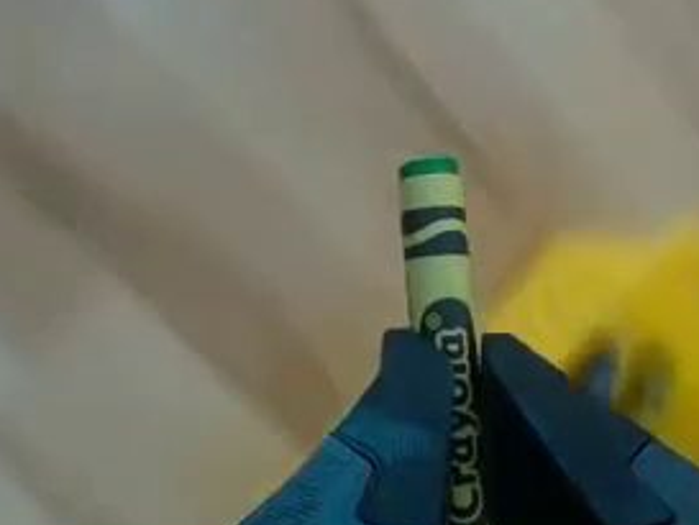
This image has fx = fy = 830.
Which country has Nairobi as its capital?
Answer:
Kenya
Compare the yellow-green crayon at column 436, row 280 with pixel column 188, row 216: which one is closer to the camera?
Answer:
the yellow-green crayon at column 436, row 280
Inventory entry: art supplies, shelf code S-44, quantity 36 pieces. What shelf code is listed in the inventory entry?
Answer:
S-44
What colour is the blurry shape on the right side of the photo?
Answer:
The blurry shape on the right is bright yellow.
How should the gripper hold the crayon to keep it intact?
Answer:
Grip it gently, since too much squeezing or bending could snap it.
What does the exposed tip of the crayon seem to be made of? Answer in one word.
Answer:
Wax
